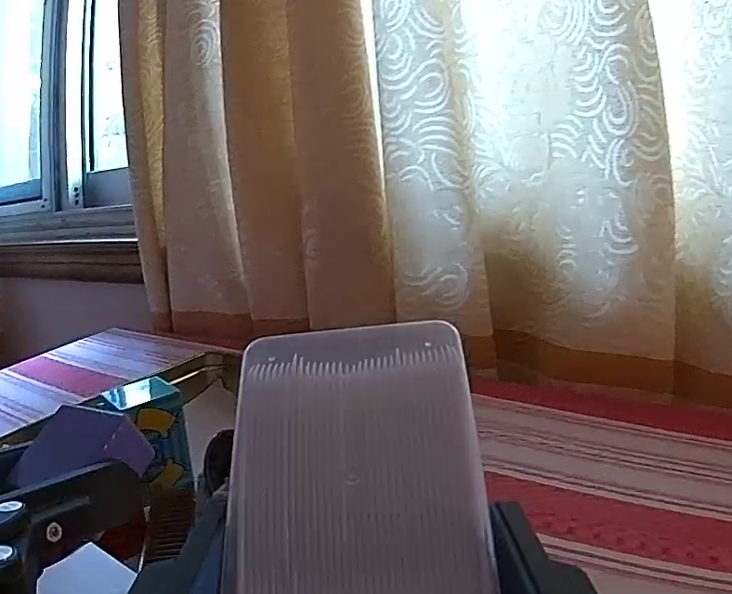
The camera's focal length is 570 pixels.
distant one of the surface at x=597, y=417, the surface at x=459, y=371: surface at x=597, y=417
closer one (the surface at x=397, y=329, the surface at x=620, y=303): surface at x=397, y=329
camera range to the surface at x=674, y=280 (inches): 16.3
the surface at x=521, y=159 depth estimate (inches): 18.8
